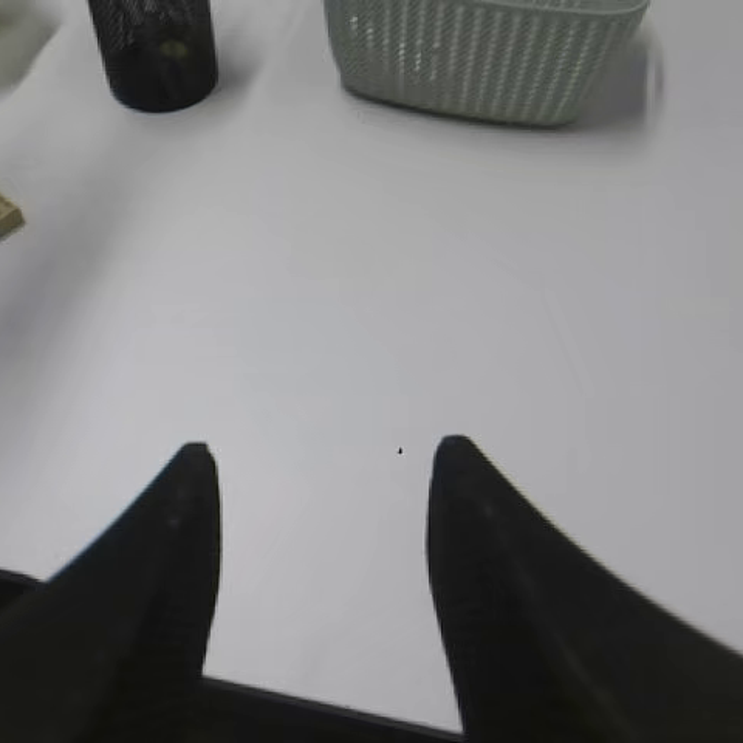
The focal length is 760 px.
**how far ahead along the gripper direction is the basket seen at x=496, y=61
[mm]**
Approx. 372mm.

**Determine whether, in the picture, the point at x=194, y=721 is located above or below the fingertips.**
In the picture, the point at x=194, y=721 is below the fingertips.

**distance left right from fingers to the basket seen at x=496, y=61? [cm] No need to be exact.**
Roughly 11cm to the right for the basket seen at x=496, y=61.

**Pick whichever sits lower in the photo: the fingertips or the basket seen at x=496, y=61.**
In the photo, the fingertips appear lower than the basket seen at x=496, y=61.

